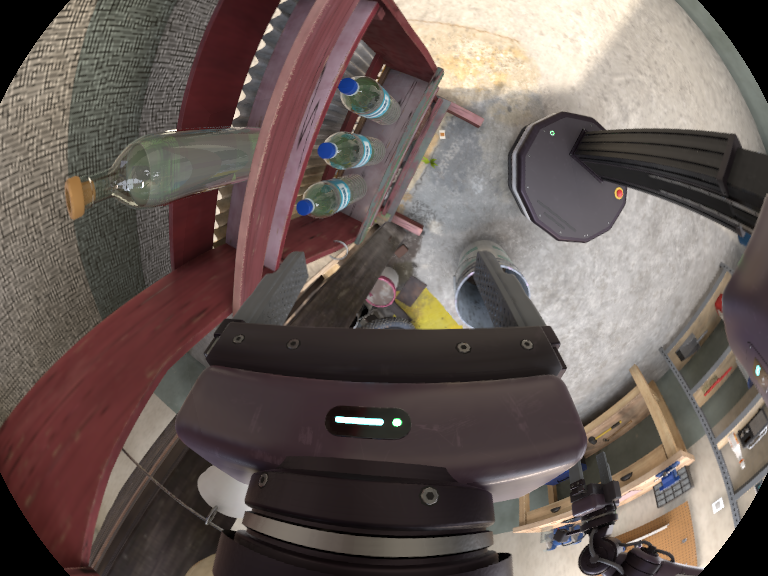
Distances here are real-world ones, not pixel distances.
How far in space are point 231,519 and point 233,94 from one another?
60.7cm

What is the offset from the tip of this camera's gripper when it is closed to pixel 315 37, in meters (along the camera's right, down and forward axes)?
(-0.072, -0.235, 0.000)

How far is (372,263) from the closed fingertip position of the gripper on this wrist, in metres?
0.678

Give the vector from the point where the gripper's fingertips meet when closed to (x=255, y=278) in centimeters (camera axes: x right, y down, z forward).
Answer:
(-20.1, 0.1, 19.7)

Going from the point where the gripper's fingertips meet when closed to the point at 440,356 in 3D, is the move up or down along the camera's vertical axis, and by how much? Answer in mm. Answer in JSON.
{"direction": "down", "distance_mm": 35}

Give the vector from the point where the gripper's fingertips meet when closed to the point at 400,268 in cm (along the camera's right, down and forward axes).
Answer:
(8.3, -8.7, 118.1)

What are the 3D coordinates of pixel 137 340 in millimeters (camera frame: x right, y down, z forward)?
(-332, 71, 227)

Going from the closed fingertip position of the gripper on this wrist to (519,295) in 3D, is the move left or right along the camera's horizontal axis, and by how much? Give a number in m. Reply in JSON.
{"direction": "right", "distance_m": 0.061}

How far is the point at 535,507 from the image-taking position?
168.8 centimetres

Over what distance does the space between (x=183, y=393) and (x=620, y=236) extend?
4.101 meters

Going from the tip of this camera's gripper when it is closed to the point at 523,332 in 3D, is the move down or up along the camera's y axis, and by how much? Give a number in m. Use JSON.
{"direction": "down", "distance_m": 0.030}

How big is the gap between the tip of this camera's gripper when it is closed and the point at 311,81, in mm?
236

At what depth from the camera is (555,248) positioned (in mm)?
1081

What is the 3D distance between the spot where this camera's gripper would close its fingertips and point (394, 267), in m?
1.191

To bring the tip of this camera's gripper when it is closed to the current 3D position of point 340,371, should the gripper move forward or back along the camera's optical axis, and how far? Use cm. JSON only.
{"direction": "back", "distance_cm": 9.8}

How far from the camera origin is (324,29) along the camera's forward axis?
163 mm

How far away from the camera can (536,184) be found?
760 millimetres

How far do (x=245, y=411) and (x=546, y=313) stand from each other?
1.544 meters

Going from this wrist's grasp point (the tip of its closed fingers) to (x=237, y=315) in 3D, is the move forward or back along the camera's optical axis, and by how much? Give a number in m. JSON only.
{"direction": "back", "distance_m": 0.058}

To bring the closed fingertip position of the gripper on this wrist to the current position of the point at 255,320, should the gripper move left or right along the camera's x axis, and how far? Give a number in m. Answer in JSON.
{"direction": "left", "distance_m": 0.060}
